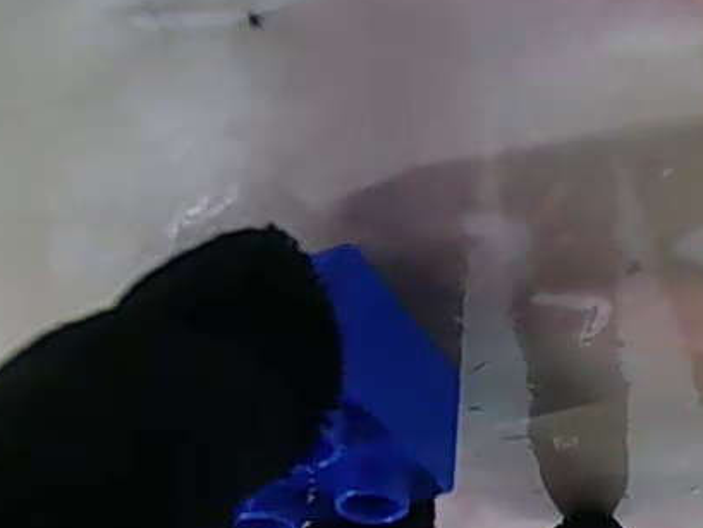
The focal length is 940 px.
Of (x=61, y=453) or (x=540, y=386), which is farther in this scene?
(x=540, y=386)

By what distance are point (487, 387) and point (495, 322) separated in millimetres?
17

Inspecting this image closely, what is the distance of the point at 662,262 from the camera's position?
0.12m

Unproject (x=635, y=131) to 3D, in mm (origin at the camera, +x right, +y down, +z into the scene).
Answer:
(32, -15, 105)

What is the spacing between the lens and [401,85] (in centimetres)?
10.4

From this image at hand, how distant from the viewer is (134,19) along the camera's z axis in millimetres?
102

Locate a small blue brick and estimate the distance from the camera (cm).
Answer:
[380,392], 11.8 cm

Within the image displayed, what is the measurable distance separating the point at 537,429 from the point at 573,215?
4.9cm

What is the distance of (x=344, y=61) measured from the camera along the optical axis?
102 millimetres

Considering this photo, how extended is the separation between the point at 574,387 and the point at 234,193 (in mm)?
60

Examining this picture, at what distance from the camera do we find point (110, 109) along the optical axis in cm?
11.1

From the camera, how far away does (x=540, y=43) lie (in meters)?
0.10

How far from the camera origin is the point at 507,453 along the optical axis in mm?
157

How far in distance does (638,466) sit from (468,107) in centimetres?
8.3

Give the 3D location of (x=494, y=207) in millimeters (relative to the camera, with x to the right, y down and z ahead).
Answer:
(18, -7, 115)

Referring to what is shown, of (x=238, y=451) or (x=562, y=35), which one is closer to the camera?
(x=238, y=451)

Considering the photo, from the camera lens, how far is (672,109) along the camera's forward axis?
0.333 feet
